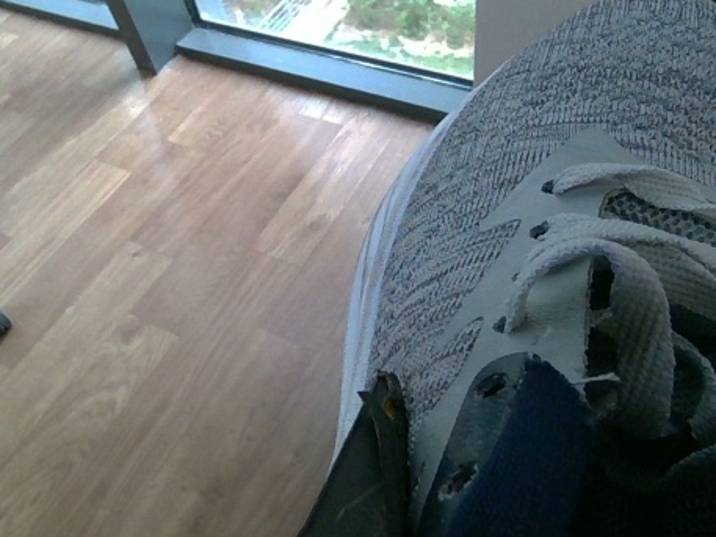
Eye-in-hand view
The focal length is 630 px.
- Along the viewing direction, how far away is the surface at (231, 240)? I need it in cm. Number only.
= 108.8
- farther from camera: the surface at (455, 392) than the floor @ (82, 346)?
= no
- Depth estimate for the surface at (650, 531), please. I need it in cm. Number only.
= 8.6
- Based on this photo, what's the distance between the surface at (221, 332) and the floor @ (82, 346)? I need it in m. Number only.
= 0.231
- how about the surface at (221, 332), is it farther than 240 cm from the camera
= no
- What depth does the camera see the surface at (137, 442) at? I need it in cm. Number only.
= 88.2
